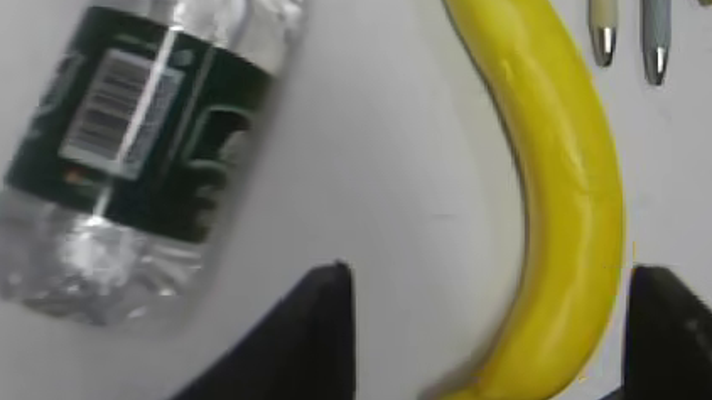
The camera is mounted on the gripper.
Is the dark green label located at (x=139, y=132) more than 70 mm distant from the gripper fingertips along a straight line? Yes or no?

yes

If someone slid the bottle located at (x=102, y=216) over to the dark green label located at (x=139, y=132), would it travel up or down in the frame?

up

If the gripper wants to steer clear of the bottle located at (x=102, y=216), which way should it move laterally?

right

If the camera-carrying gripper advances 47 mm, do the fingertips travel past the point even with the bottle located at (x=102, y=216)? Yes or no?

no

